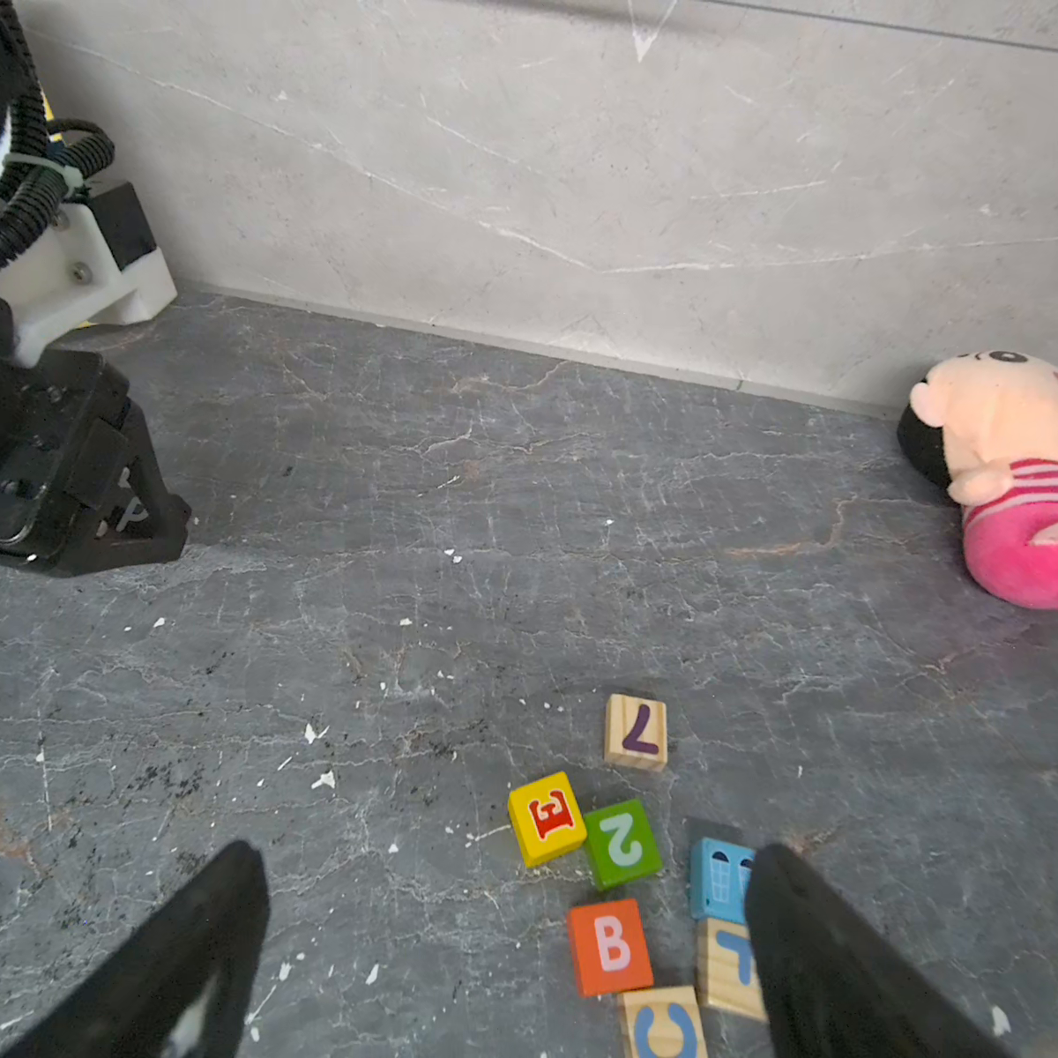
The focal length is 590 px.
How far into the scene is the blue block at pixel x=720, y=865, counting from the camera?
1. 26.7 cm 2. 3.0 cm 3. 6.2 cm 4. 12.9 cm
1. 26.7 cm

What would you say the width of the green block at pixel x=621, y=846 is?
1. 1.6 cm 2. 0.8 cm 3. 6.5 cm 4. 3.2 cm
4. 3.2 cm

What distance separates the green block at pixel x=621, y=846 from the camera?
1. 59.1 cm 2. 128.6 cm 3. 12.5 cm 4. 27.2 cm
4. 27.2 cm

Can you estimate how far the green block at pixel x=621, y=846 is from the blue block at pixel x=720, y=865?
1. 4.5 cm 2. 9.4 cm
1. 4.5 cm

